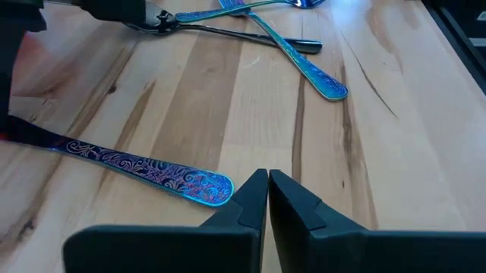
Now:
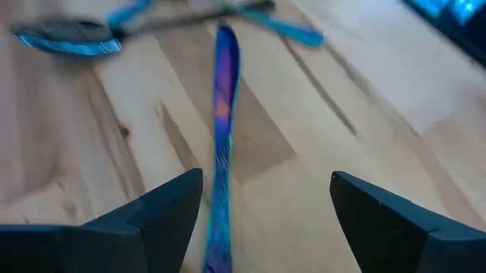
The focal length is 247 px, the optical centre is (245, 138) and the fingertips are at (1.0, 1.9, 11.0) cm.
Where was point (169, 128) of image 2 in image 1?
[141, 101]
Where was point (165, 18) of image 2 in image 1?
[218, 27]
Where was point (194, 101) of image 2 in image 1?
[178, 92]
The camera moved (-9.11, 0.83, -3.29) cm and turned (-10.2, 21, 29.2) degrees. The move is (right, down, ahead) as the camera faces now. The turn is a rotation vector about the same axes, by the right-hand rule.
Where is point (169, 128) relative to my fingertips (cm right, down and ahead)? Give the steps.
Match in image 1: (141, 101)
Lens distortion: small
Corrected for the turn = (141, 101) rotated by (10.2, -21, -29.2) degrees = (-14, 141)
Parallax in x = -14 − 169 = -183 px
Pixels from centre = -14 − 245 = -259 px
Depth = (focal length × move right − pixels from centre × move ahead) ÷ parallax = (247 × (-9.11) − (-259) × (-3.29)) ÷ (-183) = (-2250.17 − 852.11) ÷ (-183) = -3102.28 ÷ (-183) = 17.0 cm
Right of the camera = (x − centre x) × depth ÷ focal length = (169 − 245) × 17.0 ÷ 247 = -5.2 cm
Down from the camera = (y − centre y) × depth ÷ focal length = (128 − 138) × 17.0 ÷ 247 = -0.7 cm
Offset = (right, down, depth) − fingertips = (-5.2, -0.7, 17.0) − (1.0, 1.9, 11.0) = (-6.2, -2.6, 6.0) cm
Between the fingers? no
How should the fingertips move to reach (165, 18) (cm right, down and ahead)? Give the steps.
Match in image 1: (218, 27)
Lens distortion: small
Corrected for the turn = (218, 27) rotated by (10.2, -21, -29.2) degrees = (30, 8)
Parallax in x = 30 − 165 = -135 px
Pixels from centre = 30 − 245 = -215 px
Depth = (focal length × move right − pixels from centre × move ahead) ÷ parallax = (247 × (-9.11) − (-215) × (-3.29)) ÷ (-135) = (-2250.17 − 707.35) ÷ (-135) = -2957.52 ÷ (-135) = 21.9 cm
Right of the camera ≈ -7.1 cm
Down from the camera ≈ -10.8 cm
Offset = (right, down, depth) − fingertips = (-7.1, -10.8, 21.9) − (1.0, 1.9, 11.0) = (-8.1, -12.7, 10.9) cm
Between the fingers? no
